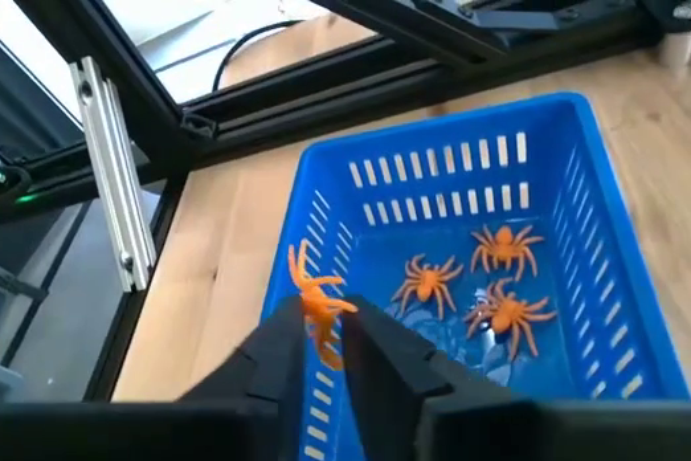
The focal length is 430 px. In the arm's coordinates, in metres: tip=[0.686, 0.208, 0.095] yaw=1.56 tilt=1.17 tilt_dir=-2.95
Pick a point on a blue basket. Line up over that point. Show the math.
Blue basket: pixel (596, 265)
Spot straight below the gripper: (407, 425)
Error right in the picture ~ 0.075 m
Error up in the picture ~ 0.026 m
Picture right, in the arm's axes = (cos(yaw), sin(yaw)) = (cos(1.56), sin(1.56)) = (0.011, 1.000)
Picture up, in the arm's axes = (-sin(yaw), cos(yaw)) = (-1.000, 0.011)
Move = error right * picture right + error up * picture up = 0.075 * (0.011, 1.000) + 0.026 * (-1.000, 0.011) = (-0.025, 0.075) m
Target = tip + move = (0.686, 0.208) + (-0.025, 0.075) = (0.661, 0.283) m
Length of the move = sqrt((-0.025)**2 + 0.075**2) = 0.079 m
Lined up to begin with (within 0.02 m)? 0.079 >= 0.02, so no
